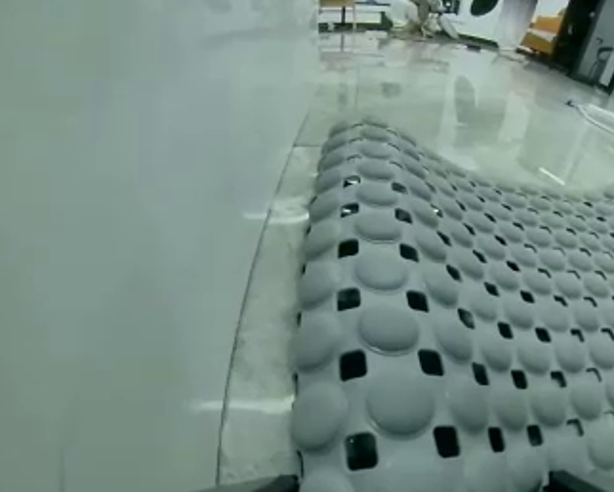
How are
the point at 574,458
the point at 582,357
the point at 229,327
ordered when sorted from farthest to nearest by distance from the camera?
1. the point at 229,327
2. the point at 582,357
3. the point at 574,458

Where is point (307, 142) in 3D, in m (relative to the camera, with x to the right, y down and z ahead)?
(-0.003, -0.117, 0.343)

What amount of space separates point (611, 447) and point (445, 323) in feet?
0.343

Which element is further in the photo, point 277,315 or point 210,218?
point 210,218

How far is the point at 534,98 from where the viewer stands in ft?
2.043

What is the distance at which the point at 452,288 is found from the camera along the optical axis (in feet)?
0.369

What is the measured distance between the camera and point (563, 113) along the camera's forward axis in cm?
53.0

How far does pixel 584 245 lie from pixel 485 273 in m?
0.110

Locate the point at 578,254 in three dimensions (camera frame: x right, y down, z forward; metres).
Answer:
(0.179, -0.006, 0.139)

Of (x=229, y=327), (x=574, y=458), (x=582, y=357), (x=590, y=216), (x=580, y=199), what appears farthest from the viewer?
(x=580, y=199)

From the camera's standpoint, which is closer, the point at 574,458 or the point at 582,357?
the point at 574,458

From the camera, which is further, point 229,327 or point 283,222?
point 283,222

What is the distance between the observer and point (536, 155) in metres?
0.304

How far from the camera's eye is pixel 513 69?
1.198 m

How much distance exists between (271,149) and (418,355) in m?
0.290

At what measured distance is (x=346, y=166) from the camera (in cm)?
17.5

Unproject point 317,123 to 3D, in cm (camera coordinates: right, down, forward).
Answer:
(0.7, -16.3, 39.6)

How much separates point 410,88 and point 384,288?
1.948ft

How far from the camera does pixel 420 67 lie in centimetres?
82.1

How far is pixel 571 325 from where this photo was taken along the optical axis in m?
0.101

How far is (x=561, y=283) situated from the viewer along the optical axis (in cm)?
12.1

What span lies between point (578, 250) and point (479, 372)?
138mm

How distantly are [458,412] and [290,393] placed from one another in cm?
7.7
